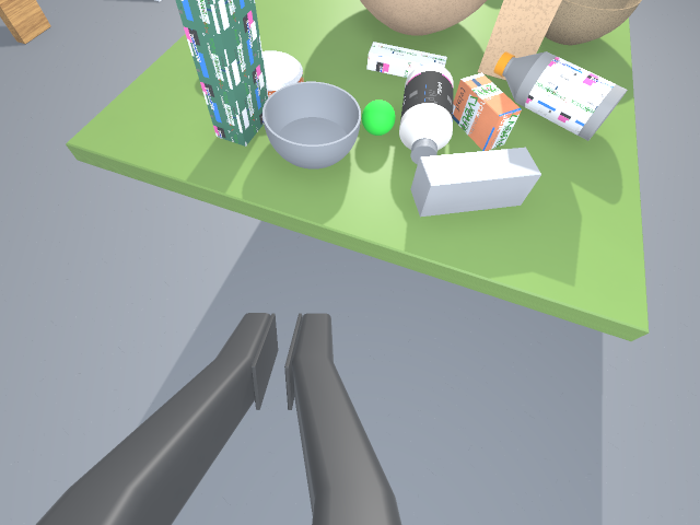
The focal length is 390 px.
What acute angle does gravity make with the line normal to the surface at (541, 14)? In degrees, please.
90

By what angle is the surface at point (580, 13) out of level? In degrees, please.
85

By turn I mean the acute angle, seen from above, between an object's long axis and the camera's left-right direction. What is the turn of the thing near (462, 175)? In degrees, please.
10

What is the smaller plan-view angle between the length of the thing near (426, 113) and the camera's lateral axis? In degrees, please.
81

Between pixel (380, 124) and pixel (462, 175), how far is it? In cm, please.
13.3

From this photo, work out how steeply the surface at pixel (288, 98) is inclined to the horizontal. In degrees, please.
84

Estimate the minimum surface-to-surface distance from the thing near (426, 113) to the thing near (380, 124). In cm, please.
0.7

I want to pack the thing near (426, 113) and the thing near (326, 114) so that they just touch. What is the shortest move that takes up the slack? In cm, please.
4.8

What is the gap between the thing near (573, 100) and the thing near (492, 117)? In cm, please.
5.2

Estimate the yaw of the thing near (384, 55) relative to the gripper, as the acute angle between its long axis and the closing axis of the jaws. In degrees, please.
14

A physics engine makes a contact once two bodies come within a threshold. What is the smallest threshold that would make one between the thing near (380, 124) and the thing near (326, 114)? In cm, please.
1.0

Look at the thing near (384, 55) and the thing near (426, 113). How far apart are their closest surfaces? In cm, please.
5.6

